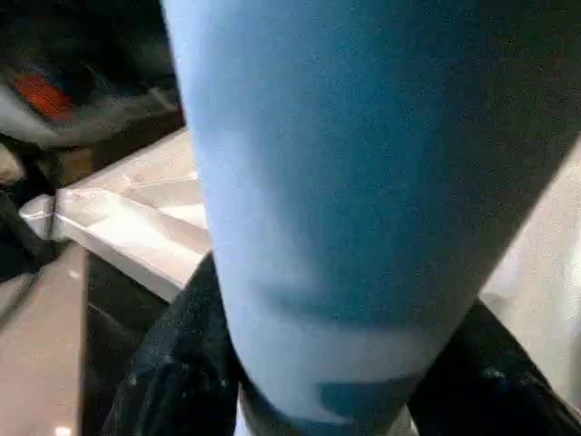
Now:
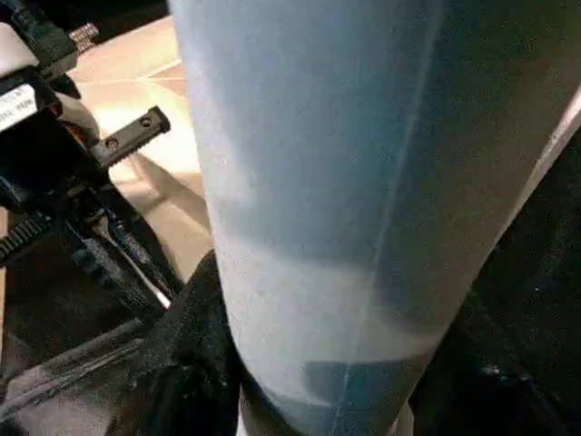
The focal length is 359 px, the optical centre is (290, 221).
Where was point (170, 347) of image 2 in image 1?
on the gripper
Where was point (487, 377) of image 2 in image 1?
on the gripper
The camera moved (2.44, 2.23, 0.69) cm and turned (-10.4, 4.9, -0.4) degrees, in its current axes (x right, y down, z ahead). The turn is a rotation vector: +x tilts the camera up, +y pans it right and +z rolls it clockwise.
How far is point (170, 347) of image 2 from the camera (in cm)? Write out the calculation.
Match in image 1: it moves with the camera, so can't triangulate
Depth by eye ≈ 7.0 cm
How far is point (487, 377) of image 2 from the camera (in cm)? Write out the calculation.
Match in image 1: it moves with the camera, so can't triangulate
Depth by eye ≈ 6.6 cm
